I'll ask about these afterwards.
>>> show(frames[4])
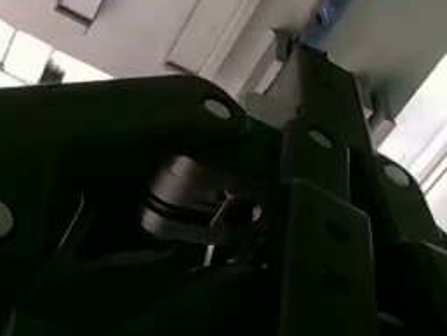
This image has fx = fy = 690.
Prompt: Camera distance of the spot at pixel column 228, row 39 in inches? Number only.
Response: 9.7

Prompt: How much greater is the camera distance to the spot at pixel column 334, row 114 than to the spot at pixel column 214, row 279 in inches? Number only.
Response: 2.0

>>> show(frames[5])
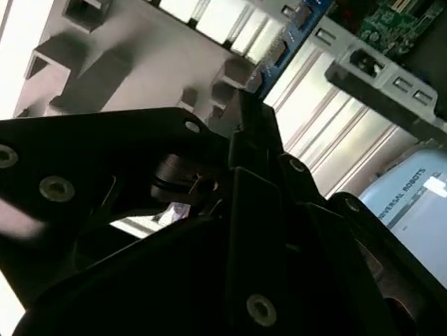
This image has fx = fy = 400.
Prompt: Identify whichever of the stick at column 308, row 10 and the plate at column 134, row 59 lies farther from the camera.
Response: plate

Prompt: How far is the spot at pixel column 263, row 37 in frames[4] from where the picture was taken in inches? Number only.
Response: 10.0

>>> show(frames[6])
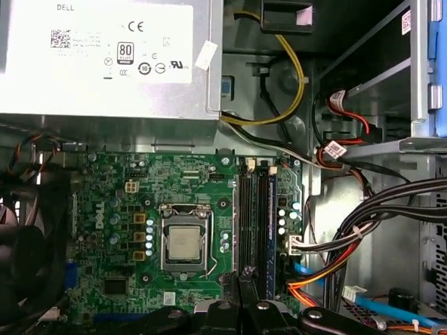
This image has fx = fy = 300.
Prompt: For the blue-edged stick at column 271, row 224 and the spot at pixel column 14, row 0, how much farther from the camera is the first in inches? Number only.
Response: 5.3

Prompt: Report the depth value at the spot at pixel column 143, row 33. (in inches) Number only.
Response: 6.3

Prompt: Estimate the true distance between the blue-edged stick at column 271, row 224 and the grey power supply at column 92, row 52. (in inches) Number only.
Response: 8.3

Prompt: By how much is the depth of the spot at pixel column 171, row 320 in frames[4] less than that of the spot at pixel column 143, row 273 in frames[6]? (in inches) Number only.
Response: 8.4

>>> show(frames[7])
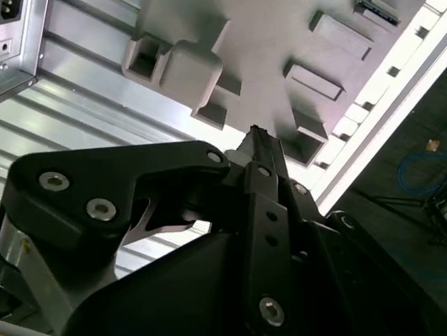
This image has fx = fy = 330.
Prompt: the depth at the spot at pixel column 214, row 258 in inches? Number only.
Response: 3.2

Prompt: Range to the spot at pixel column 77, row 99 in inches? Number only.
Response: 13.9

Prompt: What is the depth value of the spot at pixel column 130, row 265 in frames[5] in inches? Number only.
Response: 2.8

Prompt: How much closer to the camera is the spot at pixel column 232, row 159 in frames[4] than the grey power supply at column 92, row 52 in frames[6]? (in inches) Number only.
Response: 1.6

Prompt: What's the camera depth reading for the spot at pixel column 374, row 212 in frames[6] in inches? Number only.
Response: 9.8

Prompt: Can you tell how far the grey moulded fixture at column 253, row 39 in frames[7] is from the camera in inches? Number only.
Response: 11.9

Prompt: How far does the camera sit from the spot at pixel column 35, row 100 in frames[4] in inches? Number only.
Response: 3.9

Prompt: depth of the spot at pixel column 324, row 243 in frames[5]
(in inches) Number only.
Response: 3.6

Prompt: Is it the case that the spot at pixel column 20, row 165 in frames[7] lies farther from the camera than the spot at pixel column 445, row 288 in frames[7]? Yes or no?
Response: no

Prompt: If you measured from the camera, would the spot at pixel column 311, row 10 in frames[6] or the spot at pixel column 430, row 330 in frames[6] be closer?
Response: spot at pixel column 311, row 10 in frames[6]

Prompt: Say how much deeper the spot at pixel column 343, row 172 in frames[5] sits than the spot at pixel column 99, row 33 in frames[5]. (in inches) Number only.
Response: 3.3

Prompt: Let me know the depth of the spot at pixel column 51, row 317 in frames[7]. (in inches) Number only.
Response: 2.9

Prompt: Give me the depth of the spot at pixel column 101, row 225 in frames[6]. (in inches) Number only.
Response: 11.5

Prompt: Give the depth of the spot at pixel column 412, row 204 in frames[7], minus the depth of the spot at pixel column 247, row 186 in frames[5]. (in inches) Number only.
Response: 44.8

